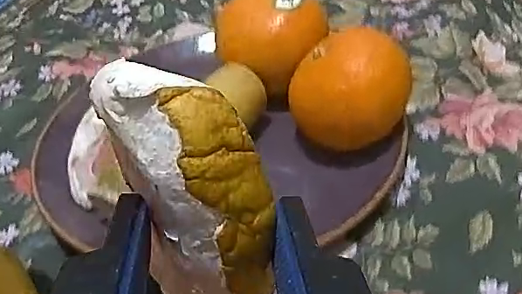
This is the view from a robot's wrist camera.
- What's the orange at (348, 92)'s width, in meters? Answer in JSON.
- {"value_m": 0.062}
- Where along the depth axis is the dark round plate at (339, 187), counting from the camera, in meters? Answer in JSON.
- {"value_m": 0.238}
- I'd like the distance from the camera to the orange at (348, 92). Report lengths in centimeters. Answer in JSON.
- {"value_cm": 23.8}
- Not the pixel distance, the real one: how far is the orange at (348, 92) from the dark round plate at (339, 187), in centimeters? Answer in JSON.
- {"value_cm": 4.4}
